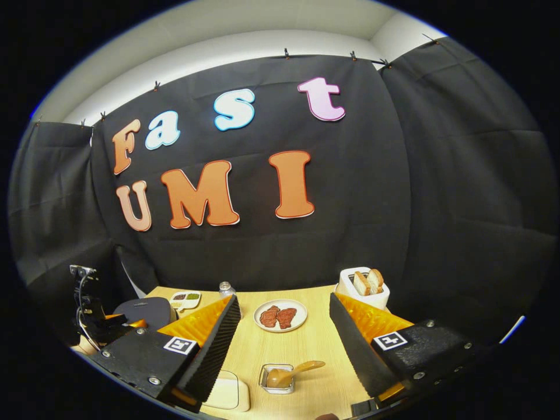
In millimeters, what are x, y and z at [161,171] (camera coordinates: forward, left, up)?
(752, 573, 217)

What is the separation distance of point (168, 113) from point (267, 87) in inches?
20.52

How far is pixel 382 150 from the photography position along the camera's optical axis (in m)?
0.75

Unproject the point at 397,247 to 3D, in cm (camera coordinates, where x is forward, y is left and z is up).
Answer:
(82.0, -61.7, -22.0)

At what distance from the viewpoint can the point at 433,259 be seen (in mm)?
612

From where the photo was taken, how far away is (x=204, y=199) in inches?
30.45

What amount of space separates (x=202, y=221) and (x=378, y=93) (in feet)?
3.83

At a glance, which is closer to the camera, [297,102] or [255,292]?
[297,102]

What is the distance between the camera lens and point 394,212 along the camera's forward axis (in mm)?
792

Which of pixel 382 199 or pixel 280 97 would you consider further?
pixel 382 199

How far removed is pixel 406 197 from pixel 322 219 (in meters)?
0.46

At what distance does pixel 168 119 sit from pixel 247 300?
42.03 inches

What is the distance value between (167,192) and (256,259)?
560 millimetres

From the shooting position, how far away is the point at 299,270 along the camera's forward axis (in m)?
0.84

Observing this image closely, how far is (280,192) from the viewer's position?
782 mm

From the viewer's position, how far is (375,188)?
778 millimetres

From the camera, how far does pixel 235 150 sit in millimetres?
746

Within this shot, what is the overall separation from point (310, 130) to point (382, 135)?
36.2 cm

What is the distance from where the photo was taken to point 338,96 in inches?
27.94

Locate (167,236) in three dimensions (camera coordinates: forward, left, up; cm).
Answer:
(82.7, 58.3, -15.2)
